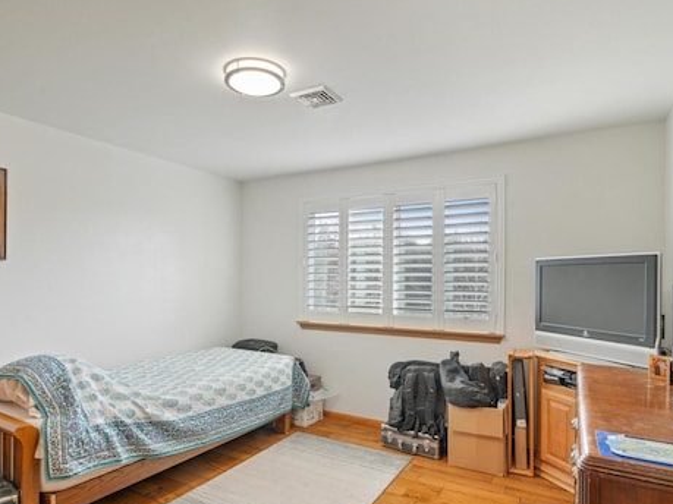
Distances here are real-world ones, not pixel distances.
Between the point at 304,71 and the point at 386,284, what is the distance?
2243 mm

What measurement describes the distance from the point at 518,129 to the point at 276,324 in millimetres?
2937

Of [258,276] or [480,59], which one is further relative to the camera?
[258,276]

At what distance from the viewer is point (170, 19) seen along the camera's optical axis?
6.03ft

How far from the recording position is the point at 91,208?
3326 mm

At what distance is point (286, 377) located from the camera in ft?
12.0

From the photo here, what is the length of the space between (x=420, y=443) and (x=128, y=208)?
10.2 feet

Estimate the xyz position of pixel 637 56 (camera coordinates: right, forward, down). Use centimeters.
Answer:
(148, 224, -96)

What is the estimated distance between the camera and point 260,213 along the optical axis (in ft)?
15.7

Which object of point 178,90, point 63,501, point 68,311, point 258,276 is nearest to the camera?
point 63,501

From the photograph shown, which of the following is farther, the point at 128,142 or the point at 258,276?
the point at 258,276

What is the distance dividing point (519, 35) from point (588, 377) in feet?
5.43

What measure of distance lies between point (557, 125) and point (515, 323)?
1.52 metres

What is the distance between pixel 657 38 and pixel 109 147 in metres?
3.63

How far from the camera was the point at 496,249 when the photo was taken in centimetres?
359

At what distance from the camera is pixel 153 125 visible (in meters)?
3.07

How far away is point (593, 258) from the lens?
2836 mm

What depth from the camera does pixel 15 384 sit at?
2.16 metres

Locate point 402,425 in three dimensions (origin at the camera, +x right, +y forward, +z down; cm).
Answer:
(52, 338, 141)

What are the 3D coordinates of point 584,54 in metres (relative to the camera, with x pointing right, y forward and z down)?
(1.21, 2.21, -0.96)

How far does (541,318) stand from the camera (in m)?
3.15

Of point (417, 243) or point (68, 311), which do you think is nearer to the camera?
point (68, 311)

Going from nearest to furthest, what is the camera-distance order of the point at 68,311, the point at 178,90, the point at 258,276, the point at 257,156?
the point at 178,90 → the point at 68,311 → the point at 257,156 → the point at 258,276
